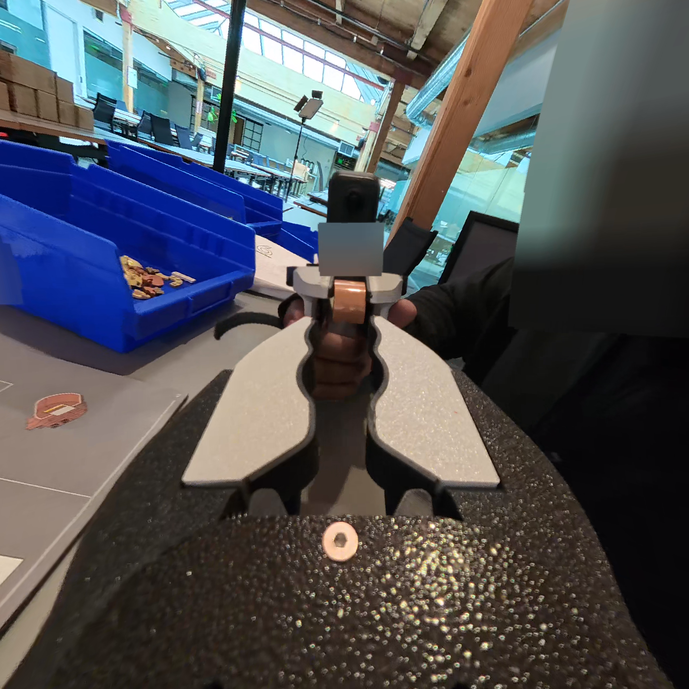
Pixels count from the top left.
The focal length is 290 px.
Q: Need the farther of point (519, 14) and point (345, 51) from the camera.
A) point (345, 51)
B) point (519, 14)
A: A
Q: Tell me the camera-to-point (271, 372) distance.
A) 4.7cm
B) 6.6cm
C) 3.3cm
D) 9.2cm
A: D
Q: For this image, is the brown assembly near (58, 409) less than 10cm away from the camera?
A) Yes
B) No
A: B
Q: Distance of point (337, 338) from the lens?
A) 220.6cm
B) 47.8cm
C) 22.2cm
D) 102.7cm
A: C
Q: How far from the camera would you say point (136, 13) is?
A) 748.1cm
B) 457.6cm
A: B
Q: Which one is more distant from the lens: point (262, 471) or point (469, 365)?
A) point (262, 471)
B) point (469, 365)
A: B
